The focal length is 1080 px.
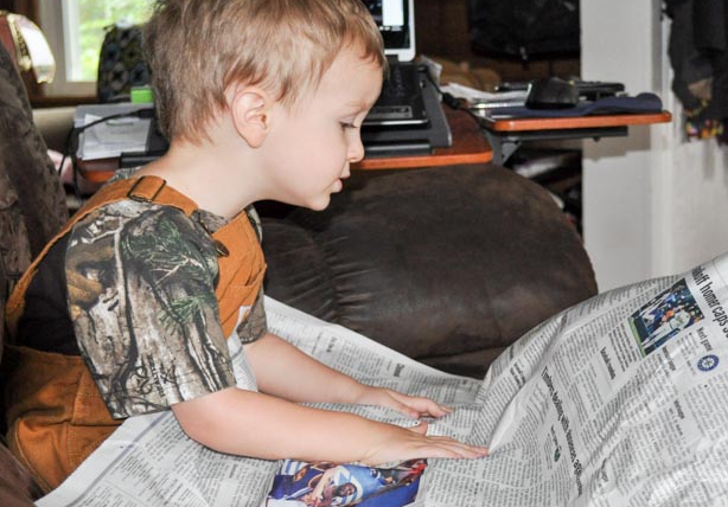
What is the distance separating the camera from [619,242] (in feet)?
8.33

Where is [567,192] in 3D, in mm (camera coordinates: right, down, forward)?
(585, -176, 3093)

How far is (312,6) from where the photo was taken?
1.08 metres

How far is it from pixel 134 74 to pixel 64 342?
100 inches

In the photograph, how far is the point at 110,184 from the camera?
3.64 ft

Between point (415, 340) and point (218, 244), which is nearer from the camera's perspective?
point (218, 244)

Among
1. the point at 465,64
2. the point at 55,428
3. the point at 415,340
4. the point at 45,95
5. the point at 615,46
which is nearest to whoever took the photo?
the point at 55,428

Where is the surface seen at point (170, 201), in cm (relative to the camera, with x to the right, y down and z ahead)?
(-19, -5, 106)

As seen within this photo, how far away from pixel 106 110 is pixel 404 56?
52cm

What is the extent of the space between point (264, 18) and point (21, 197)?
319 mm

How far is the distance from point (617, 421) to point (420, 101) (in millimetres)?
863

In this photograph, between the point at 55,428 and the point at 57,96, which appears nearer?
the point at 55,428

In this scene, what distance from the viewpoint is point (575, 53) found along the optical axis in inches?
160

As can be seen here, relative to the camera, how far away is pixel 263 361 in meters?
1.24

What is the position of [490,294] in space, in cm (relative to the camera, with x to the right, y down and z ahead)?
(16, 5, 133)

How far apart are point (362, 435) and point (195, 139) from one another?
14.1 inches

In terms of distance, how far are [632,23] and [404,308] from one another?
4.60ft

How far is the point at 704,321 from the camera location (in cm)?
90

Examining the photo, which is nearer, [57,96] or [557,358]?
[557,358]

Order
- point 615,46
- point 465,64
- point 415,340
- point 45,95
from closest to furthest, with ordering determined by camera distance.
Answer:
point 415,340, point 615,46, point 465,64, point 45,95

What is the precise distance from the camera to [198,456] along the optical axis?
100 cm

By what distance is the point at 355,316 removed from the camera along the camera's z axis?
1.33m

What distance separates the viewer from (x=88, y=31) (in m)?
5.20
